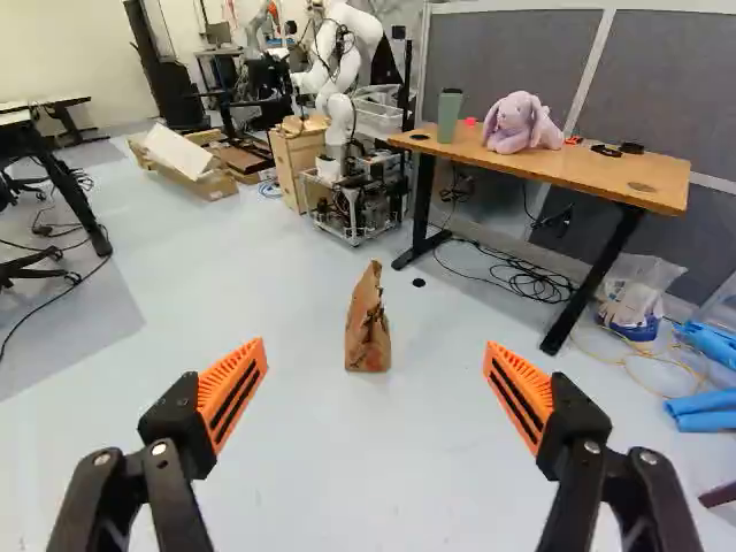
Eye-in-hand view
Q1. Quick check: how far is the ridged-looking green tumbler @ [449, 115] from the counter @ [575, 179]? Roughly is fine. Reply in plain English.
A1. The real-world distance between the ridged-looking green tumbler @ [449, 115] and the counter @ [575, 179] is approximately 547 mm.

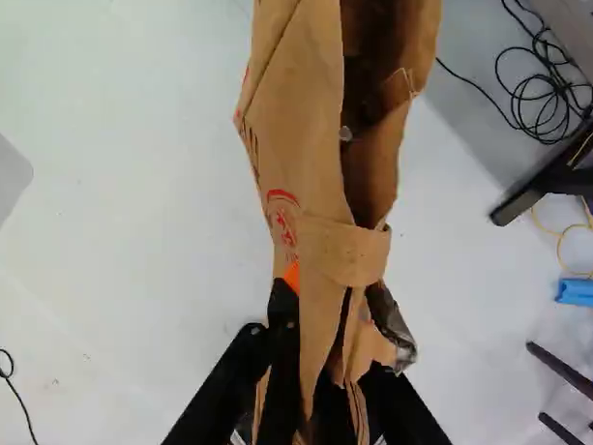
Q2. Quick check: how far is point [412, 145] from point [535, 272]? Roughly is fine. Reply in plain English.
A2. The real-world distance between point [412, 145] and point [535, 272] is approximately 752 mm.

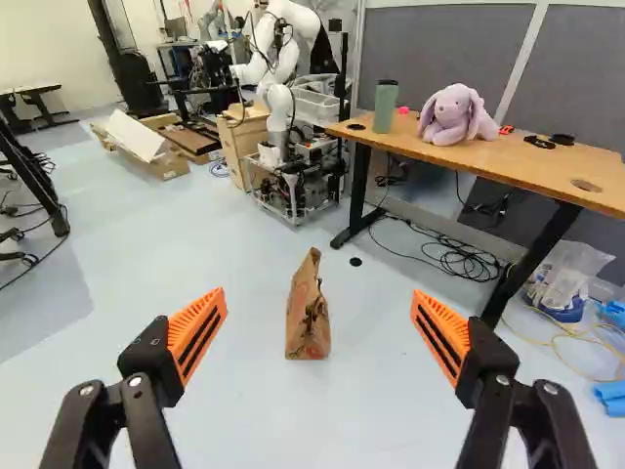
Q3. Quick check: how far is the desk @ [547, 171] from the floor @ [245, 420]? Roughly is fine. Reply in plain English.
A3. The real-world distance between the desk @ [547, 171] and the floor @ [245, 420] is approximately 1283 mm.

